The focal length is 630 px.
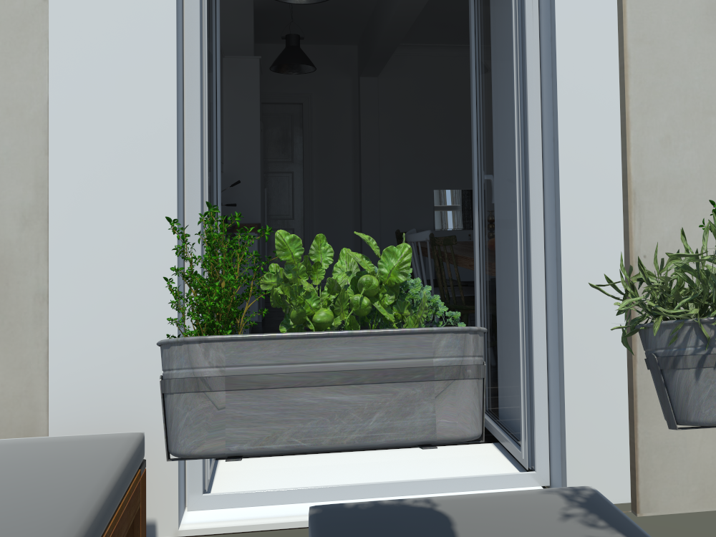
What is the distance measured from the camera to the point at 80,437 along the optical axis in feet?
5.60

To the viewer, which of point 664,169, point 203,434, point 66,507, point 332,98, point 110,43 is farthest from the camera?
point 332,98

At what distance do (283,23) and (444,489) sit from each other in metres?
5.91

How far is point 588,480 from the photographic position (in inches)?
83.5

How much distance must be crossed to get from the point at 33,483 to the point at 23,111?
974mm

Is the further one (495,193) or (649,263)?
(495,193)

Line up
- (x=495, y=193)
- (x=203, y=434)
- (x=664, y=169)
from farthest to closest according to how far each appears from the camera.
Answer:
(x=495, y=193) → (x=664, y=169) → (x=203, y=434)

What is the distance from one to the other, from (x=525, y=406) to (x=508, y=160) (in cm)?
1101

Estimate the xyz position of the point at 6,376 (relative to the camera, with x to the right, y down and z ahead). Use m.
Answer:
(-0.97, 0.29, 1.78)

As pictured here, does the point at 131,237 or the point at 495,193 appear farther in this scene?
the point at 495,193

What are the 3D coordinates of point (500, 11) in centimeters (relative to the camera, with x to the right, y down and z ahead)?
(286, -516, 1217)

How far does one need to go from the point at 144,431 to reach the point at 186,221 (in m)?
0.64

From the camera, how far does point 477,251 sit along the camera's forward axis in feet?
8.96

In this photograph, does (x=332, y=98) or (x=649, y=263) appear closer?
(x=649, y=263)

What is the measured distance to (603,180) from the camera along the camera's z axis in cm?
205

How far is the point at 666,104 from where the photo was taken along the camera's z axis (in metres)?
1.96

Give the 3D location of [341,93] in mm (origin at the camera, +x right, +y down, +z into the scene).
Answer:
(-214, -2217, 7814)

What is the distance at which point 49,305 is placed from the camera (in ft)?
6.12

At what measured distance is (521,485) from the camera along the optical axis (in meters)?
2.22

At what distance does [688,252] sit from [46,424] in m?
1.66

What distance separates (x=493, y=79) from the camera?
12042 mm

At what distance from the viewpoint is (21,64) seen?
171 centimetres

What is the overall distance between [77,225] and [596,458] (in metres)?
1.78
